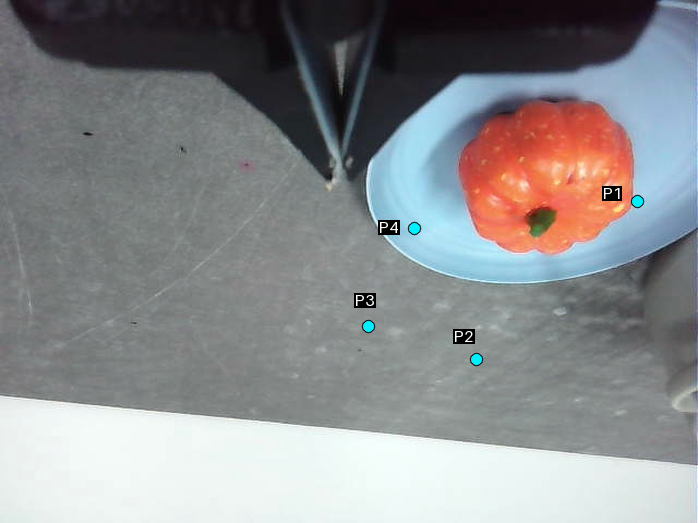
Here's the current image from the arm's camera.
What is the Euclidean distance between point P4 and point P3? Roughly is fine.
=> 7 inches
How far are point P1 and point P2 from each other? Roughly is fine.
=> 10 inches
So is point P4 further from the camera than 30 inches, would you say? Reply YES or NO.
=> NO
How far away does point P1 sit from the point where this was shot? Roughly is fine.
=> 12 inches
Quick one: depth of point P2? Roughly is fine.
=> 20 inches
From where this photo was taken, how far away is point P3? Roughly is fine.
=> 18 inches
